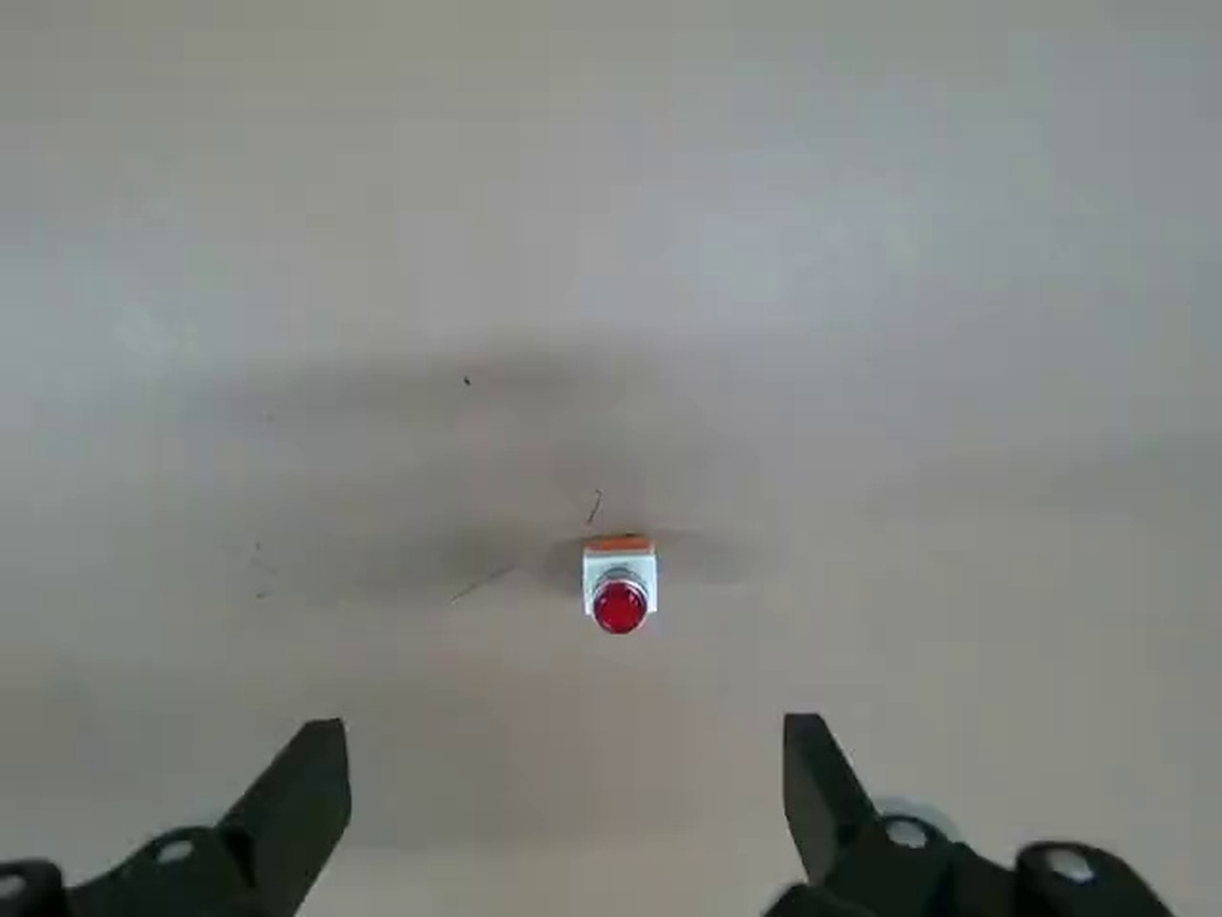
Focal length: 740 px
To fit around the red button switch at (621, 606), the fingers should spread 2.4 cm.
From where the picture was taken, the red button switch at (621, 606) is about 34.0 cm away.
